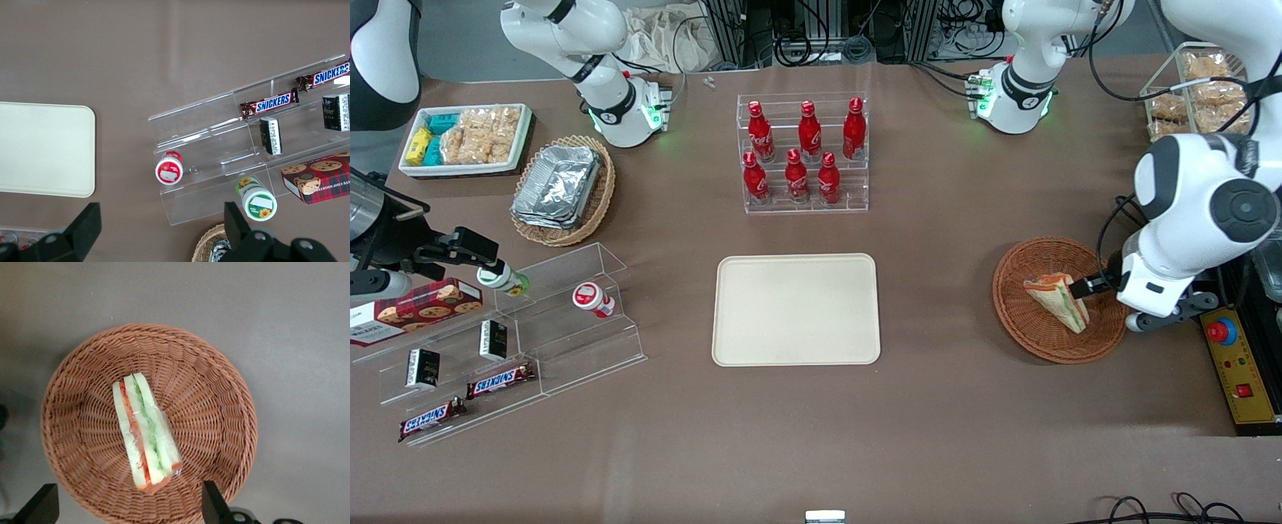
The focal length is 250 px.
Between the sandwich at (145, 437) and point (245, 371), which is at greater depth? Point (245, 371)
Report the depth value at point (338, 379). 35.4 cm
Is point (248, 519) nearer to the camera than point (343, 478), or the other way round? Point (248, 519)
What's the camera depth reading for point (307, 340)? 34.7 cm
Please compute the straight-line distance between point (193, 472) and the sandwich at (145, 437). 13.9 cm
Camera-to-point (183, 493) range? 37.6 cm
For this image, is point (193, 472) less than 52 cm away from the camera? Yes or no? Yes
